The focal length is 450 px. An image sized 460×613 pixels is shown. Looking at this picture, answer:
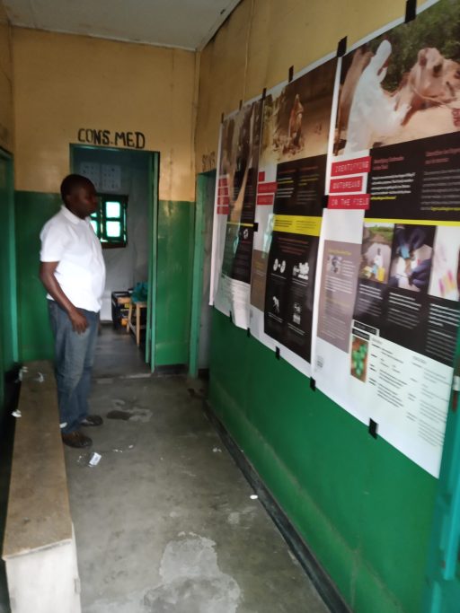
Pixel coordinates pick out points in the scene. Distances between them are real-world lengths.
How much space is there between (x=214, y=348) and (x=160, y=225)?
4.69 feet

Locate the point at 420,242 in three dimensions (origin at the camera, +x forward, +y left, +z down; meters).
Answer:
(1.40, -0.59, -0.20)

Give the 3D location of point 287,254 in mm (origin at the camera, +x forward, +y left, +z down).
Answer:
(2244, -283, -258)

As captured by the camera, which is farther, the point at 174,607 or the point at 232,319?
the point at 232,319

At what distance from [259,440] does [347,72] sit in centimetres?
198

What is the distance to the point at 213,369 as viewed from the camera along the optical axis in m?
3.68

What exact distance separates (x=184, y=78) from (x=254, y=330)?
8.91 ft

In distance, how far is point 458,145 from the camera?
1.25 meters

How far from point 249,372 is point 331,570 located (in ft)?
3.99

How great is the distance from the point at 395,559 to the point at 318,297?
3.33 ft

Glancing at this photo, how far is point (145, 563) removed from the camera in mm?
2143

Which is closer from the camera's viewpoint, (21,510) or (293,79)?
(21,510)

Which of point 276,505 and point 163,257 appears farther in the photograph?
point 163,257

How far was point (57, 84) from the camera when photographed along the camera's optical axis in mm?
3840

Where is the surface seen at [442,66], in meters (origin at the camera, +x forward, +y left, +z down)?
(1.31, -0.61, -0.69)

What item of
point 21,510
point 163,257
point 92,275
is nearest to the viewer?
point 21,510

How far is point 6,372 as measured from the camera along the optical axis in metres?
3.49

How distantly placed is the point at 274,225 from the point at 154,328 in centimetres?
243

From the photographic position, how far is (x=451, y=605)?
1280 mm

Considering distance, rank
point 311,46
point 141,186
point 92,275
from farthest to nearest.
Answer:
point 141,186 > point 92,275 > point 311,46

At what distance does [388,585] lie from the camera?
5.25 ft

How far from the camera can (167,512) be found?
252 cm

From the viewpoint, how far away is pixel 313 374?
6.68 ft
